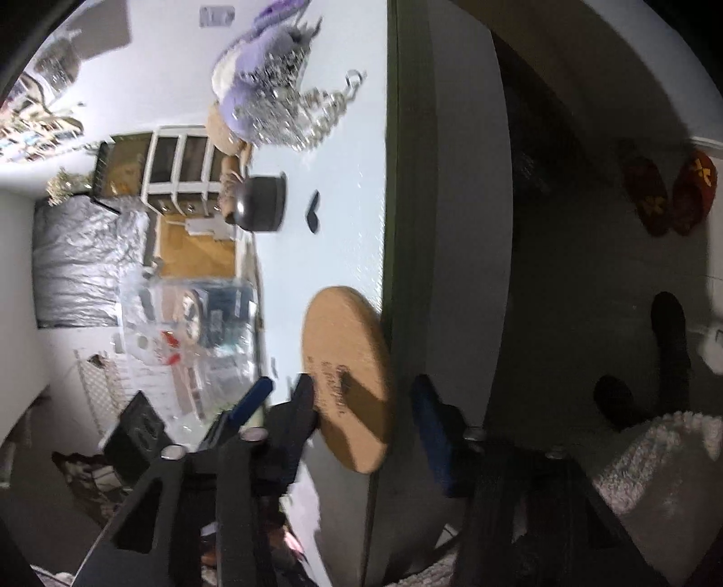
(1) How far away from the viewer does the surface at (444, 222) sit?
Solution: 4.6 inches
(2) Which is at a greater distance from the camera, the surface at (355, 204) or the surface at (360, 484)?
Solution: the surface at (360, 484)
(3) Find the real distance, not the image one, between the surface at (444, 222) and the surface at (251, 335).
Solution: 14.5 inches
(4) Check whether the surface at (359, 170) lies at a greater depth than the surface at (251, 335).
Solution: nope
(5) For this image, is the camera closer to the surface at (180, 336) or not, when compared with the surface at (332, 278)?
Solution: nope
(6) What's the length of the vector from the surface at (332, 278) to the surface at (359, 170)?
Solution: 2.4 inches
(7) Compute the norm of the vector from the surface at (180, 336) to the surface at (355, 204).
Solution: 13.7 inches
